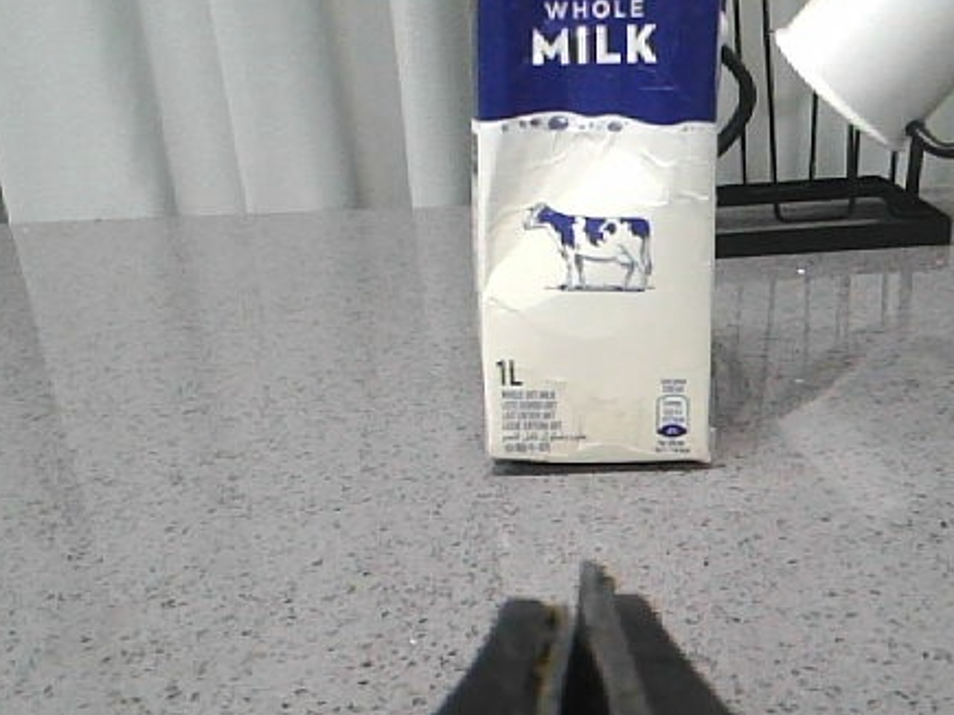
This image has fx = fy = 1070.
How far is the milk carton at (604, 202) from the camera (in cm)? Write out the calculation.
Actual size ≈ 7.2 cm
Edge pixels: (474, 202), (713, 202)
Size in the image = 713 − 474 = 239 px
Distance from the camera = focal length × actual size ÷ size in the image = 1070 × 7.2 ÷ 239 = 32.2 cm
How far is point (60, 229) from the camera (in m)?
0.762
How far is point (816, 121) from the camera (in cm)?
72.9
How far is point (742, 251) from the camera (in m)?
0.607
